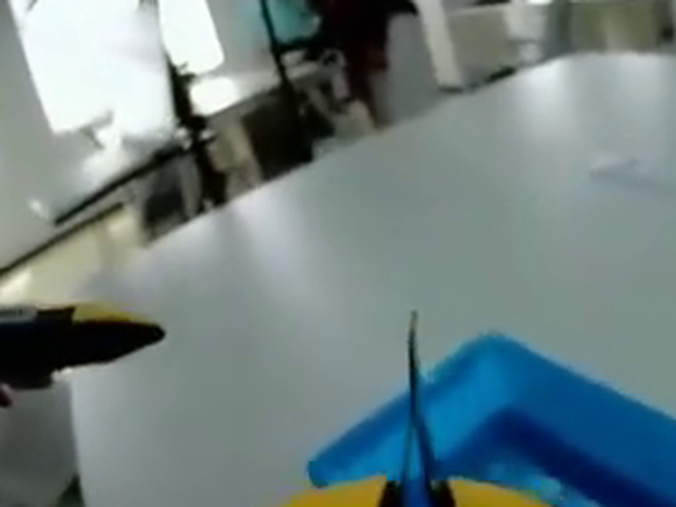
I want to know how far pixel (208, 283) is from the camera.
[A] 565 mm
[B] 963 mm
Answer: [A]
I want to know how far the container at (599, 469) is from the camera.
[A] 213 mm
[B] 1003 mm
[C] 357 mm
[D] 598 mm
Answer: [A]
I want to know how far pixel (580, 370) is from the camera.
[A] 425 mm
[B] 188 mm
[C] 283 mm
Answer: [C]
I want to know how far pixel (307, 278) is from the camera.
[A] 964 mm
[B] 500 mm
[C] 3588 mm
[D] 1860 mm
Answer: [B]
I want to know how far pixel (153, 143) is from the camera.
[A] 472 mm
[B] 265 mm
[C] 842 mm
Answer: [C]
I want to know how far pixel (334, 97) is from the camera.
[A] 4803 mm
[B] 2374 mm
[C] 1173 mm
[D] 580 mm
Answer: [B]
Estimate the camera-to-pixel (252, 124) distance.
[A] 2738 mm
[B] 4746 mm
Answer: [A]
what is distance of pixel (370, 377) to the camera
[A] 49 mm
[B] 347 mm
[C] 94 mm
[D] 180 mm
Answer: [B]
